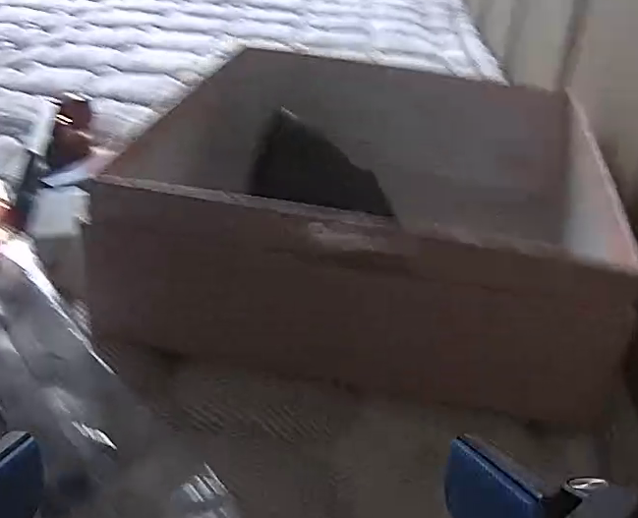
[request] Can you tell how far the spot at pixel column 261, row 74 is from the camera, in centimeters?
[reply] Approx. 41.0 cm
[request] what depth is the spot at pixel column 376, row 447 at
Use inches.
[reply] Approx. 9.8 in
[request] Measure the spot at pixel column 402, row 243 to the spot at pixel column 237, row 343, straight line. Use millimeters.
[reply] Approx. 77 mm
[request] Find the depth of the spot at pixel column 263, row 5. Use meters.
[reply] Approx. 0.820 m
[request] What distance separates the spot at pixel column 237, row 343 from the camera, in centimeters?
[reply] Approx. 27.2 cm
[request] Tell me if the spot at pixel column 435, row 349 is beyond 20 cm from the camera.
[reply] Yes
